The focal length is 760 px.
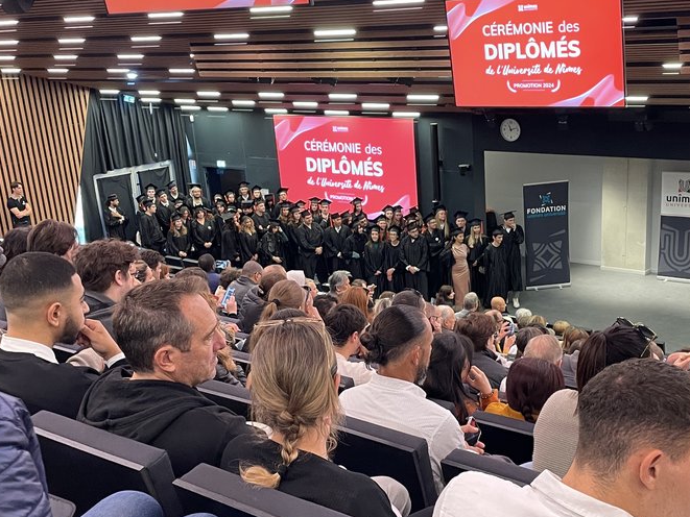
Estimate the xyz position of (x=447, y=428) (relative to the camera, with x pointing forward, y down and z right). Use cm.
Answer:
(268, 60, 36)

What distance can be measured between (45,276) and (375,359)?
51.6 inches

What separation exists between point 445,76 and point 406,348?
25.1 ft

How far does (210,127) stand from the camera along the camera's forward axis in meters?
17.2

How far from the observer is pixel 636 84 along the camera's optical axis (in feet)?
30.5

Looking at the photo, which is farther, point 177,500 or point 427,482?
point 427,482

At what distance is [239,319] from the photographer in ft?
18.8

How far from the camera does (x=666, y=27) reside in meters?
7.39

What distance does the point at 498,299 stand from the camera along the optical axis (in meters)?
8.67

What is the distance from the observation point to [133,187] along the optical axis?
1685cm

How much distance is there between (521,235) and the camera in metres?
12.0

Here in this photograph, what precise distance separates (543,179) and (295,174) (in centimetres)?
489

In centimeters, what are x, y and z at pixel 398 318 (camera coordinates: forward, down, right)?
(310, 24, 22)

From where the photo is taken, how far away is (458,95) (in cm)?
723

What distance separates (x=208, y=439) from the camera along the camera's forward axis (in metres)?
2.09

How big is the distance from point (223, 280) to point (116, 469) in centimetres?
538

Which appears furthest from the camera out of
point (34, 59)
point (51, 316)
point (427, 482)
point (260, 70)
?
point (34, 59)

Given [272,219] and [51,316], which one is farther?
[272,219]

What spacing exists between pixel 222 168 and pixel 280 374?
51.4ft

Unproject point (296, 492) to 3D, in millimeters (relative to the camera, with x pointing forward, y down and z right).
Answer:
(1796, 553, -113)

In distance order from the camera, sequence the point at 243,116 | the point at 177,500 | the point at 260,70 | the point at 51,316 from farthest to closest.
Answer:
1. the point at 243,116
2. the point at 260,70
3. the point at 51,316
4. the point at 177,500

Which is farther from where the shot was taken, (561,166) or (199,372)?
(561,166)

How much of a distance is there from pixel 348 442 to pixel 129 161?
50.7ft
